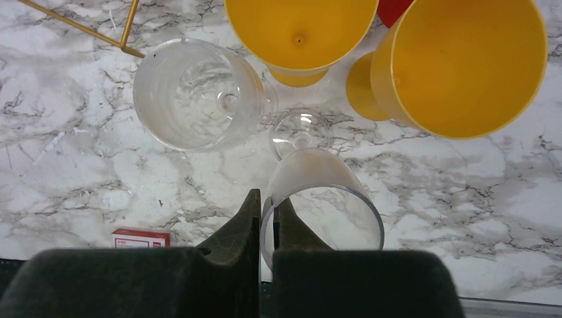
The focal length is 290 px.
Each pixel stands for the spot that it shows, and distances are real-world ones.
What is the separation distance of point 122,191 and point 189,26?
0.693 feet

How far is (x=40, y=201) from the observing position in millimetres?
358

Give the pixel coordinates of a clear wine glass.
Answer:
[311,168]

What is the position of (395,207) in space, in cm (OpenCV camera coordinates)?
(13.2, 5.4, 33.4)

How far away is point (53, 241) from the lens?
0.367 meters

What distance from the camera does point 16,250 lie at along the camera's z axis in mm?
372

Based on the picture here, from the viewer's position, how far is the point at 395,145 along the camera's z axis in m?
0.322

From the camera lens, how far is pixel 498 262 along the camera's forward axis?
0.339 metres

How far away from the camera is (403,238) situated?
340 millimetres

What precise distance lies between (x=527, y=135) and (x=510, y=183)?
0.056m

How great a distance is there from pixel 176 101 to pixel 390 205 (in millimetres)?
263

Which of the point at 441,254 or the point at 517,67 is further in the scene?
the point at 441,254

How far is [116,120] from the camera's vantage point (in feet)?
1.099

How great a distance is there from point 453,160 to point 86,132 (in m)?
0.428

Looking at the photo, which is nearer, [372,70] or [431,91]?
[372,70]

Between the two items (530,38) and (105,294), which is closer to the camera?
(105,294)

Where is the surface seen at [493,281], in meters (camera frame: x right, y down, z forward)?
(0.255, 0.146, 0.343)

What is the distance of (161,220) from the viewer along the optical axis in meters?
0.353
